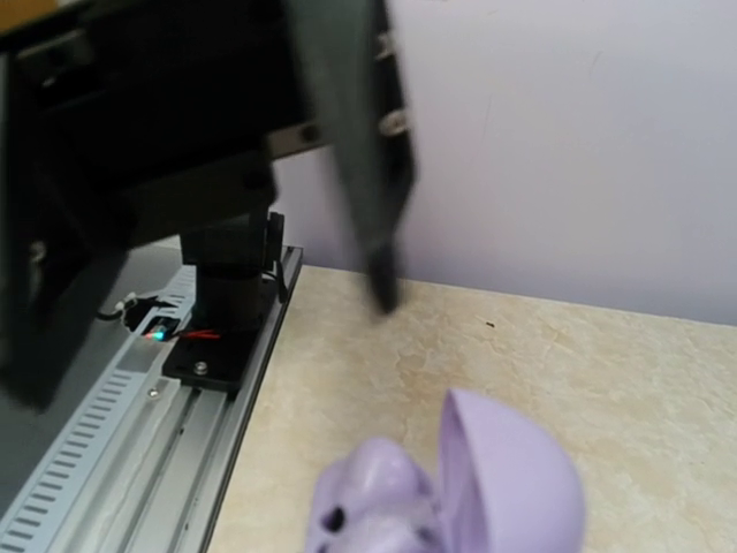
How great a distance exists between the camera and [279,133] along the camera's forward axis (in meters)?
0.157

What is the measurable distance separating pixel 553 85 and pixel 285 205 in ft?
1.196

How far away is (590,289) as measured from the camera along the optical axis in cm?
77.7

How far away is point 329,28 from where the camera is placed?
0.334 feet

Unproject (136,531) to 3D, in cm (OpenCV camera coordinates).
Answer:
(-14.2, 16.0, 33.7)

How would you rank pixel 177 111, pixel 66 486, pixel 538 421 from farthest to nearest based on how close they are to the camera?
1. pixel 538 421
2. pixel 66 486
3. pixel 177 111

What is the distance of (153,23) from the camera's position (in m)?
0.123

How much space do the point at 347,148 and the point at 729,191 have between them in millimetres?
795

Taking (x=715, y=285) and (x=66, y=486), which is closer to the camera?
(x=66, y=486)

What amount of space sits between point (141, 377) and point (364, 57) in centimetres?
43.7

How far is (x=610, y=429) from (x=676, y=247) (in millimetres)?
366

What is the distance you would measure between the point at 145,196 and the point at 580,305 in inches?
26.24

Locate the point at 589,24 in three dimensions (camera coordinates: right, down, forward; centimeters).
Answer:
(26.4, -29.4, 62.9)

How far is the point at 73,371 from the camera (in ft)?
1.529

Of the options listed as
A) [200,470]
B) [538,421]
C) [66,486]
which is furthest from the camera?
[538,421]

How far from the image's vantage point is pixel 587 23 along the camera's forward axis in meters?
0.629

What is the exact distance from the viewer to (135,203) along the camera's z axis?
0.154 m

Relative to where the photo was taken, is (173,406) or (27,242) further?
(173,406)

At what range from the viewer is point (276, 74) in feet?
0.468

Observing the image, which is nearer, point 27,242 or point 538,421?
point 27,242

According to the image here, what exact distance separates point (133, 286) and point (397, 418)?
32.8 centimetres

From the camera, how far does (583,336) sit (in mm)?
653

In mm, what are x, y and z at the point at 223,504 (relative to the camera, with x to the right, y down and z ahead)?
(-92, 151, 371)
